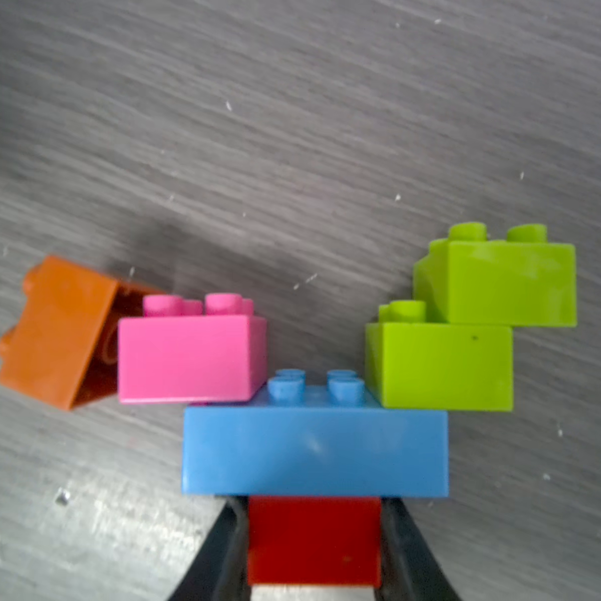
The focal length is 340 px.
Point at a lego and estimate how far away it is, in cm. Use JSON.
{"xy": [306, 441], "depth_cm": 7.6}
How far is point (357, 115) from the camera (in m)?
0.117
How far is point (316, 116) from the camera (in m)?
0.117
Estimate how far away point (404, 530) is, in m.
0.073
